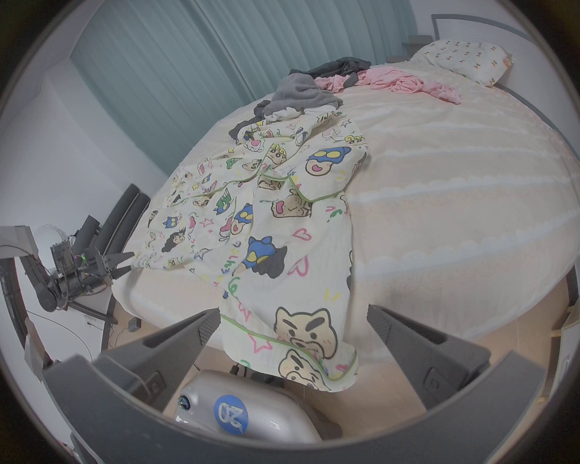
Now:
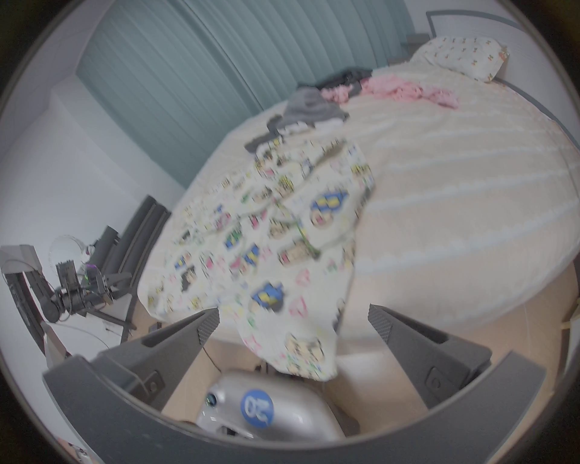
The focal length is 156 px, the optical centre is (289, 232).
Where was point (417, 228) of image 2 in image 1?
[422, 224]
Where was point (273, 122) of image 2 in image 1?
[261, 108]
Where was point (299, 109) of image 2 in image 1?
[288, 94]
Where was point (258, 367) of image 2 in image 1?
[235, 369]
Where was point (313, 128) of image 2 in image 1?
[302, 114]
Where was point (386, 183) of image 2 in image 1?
[383, 170]
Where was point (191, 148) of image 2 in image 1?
[179, 136]
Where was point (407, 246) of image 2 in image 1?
[410, 246]
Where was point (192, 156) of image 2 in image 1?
[179, 144]
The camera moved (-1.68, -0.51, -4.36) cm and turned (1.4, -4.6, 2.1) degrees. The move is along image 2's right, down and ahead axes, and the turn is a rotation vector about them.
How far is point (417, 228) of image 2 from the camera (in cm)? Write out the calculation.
In image 1: (422, 224)
Lens distortion: too large to triangulate
Depth by eye ≈ 15.6 cm
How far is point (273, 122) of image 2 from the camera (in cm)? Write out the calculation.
In image 1: (261, 108)
Lens distortion: too large to triangulate
Depth by eye ≈ 52.5 cm
